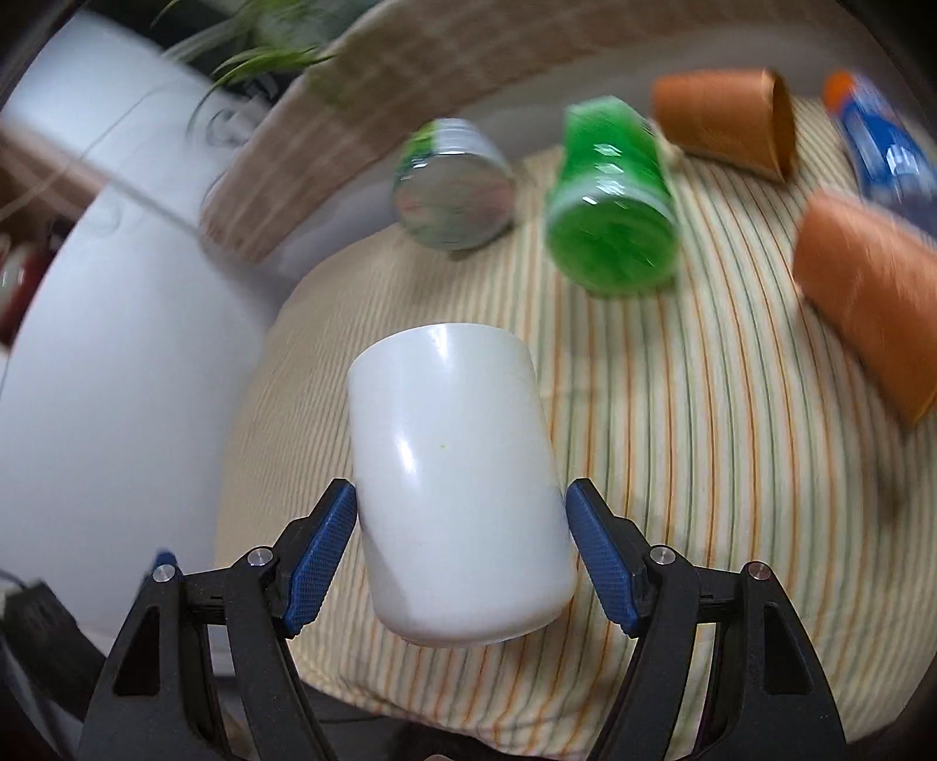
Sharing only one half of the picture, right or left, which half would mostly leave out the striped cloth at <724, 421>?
left
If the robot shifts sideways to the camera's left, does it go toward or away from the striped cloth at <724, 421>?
away from
